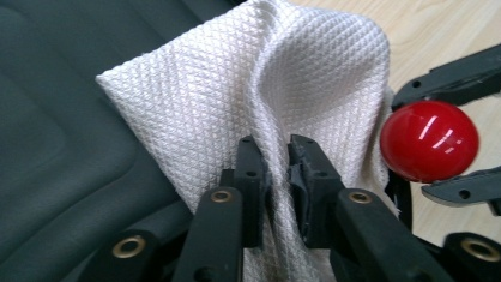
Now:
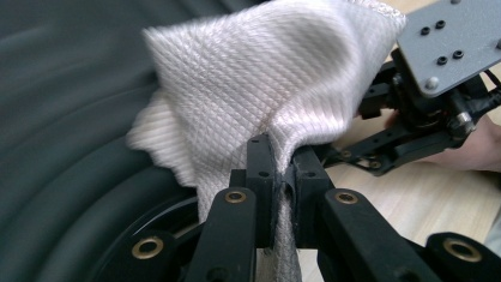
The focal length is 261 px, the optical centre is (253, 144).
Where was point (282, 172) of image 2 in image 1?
moved
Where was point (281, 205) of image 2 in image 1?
moved
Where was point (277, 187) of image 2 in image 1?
on the gripper
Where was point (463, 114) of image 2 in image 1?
out of view
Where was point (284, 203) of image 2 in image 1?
moved
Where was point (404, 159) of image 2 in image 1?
moved
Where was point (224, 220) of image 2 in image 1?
on the gripper
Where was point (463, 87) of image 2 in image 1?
out of view
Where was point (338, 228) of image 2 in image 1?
on the gripper
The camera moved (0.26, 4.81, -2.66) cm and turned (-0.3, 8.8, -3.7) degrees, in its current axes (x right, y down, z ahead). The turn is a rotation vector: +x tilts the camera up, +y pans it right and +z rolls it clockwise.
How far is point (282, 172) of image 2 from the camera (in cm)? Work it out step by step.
In image 1: it moved, so can't triangulate
Estimated depth ≈ 9.3 cm
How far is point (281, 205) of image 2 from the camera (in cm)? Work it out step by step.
In image 1: it moved, so can't triangulate
Estimated depth ≈ 8.7 cm
